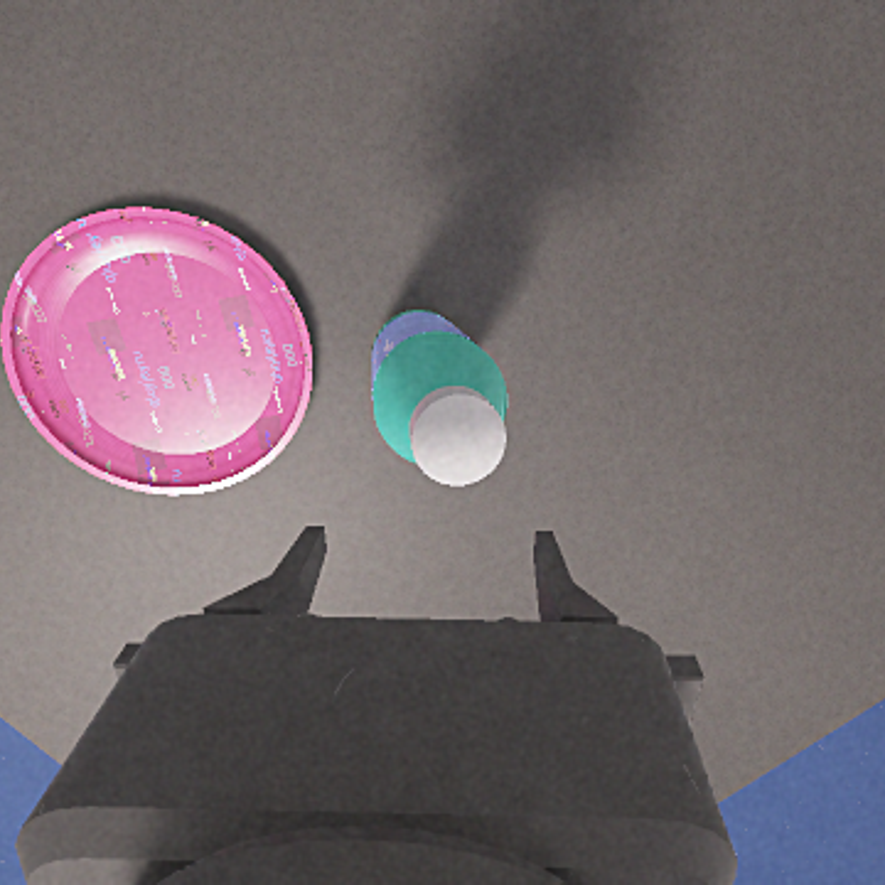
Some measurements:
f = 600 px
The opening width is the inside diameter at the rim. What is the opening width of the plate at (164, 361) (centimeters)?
About 13.9 centimeters.
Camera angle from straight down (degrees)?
About 19°.
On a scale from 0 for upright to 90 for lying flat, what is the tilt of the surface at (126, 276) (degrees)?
About 90°.
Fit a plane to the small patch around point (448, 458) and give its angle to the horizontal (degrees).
About 0°.
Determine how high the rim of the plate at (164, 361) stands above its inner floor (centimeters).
About 1.1 centimeters.
